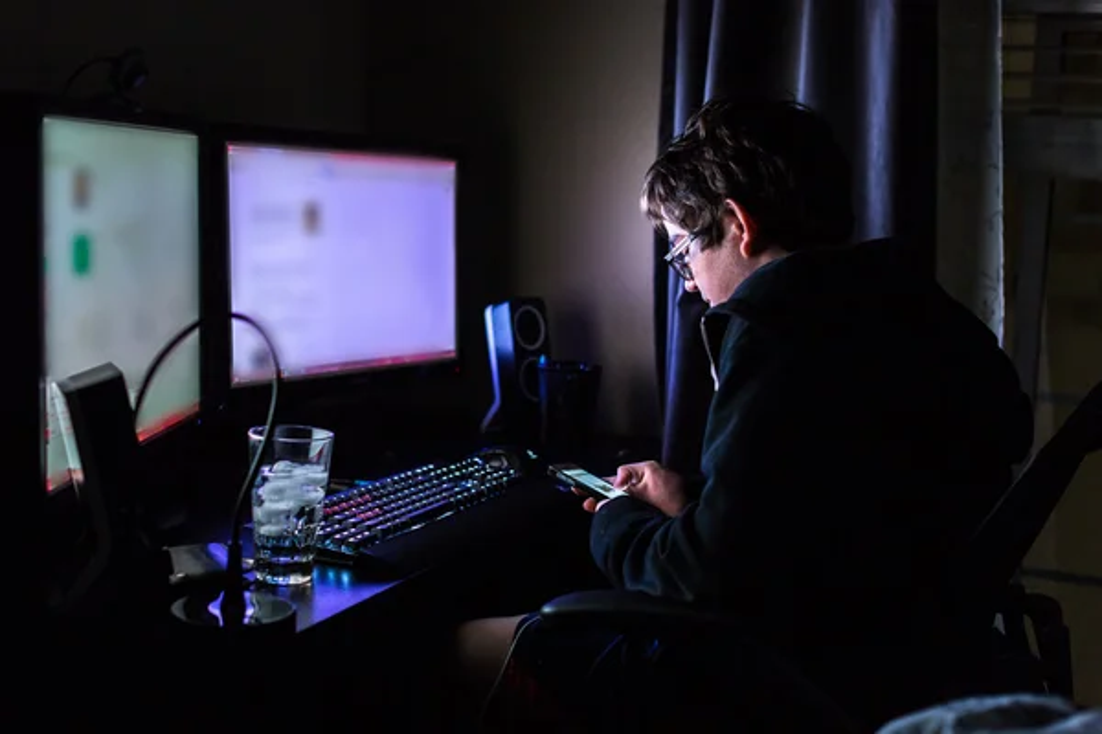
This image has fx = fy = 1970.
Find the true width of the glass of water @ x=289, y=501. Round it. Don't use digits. Seven centimetres
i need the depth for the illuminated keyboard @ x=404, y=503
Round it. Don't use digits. Two hundred thirteen centimetres
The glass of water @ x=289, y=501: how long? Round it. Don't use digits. Fifteen centimetres
